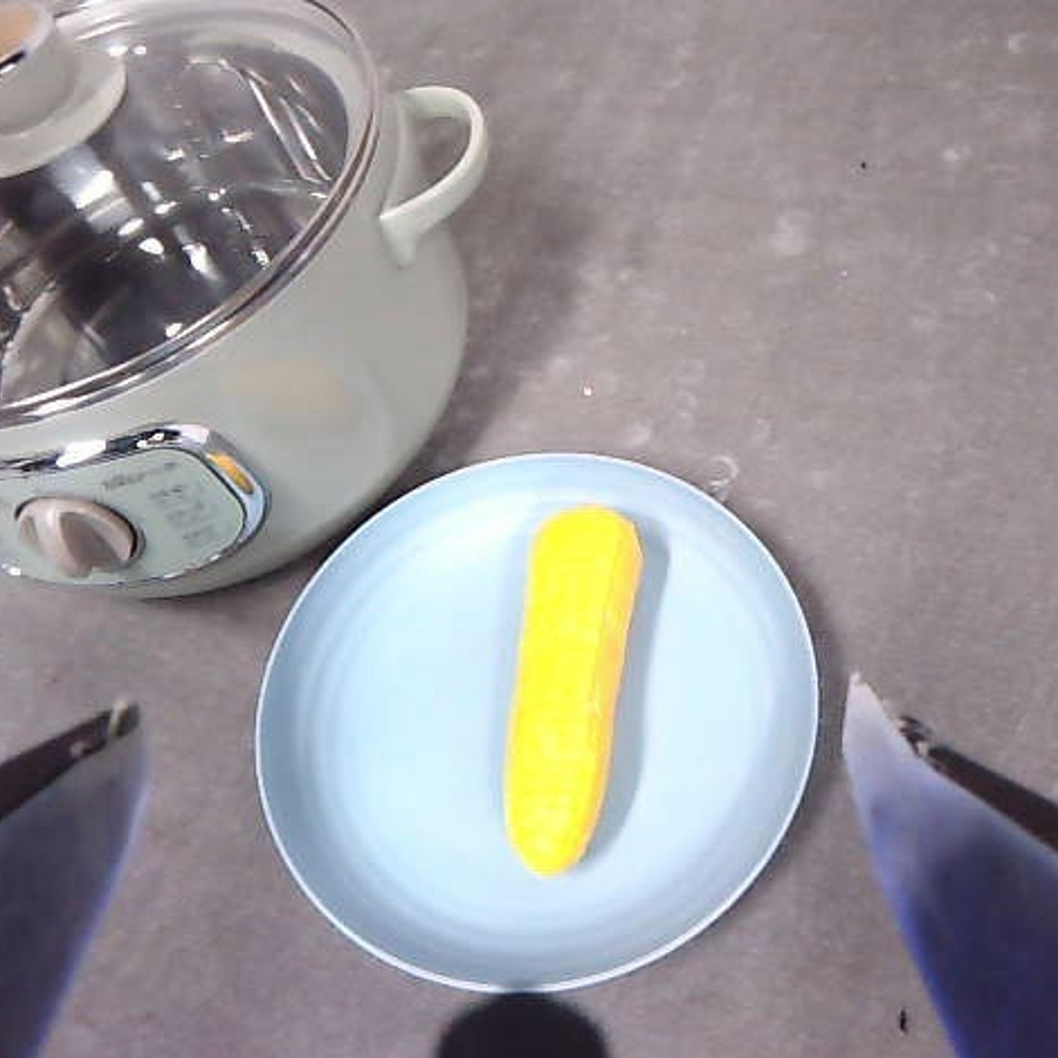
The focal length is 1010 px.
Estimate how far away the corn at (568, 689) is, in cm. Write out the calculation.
Real size ~ 13.2 cm
Edges: (545, 877), (591, 507)
Size in the image = sqrt((591 - 545)**2 + (877 - 507)**2) = 373 px
Depth = focal length * real size / size in the image = 1010 * 13.2 / 373 = 35.7 cm
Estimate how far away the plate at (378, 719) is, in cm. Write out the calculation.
Real size ~ 19.8 cm
Edges: (257, 723), (818, 723)
Size in the image = 818 - 257 = 561 px
Depth = focal length * real size / size in the image = 1010 * 19.8 / 561 = 35.6 cm
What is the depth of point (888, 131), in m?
0.489
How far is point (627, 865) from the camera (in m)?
0.334
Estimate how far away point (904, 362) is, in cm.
41.7
